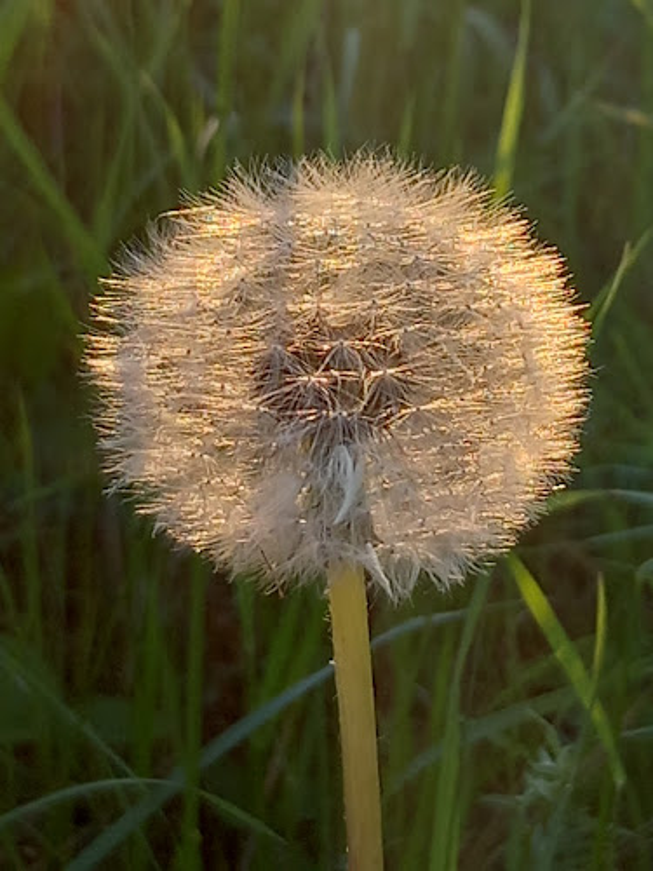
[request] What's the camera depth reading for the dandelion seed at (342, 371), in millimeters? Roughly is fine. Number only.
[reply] 201
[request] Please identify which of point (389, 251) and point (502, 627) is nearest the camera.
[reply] point (389, 251)
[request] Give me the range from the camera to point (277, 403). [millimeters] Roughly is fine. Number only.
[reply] 202
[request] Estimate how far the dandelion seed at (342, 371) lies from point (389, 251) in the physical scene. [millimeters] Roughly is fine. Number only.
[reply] 15
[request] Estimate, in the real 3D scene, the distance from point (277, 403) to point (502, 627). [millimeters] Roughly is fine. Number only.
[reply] 86
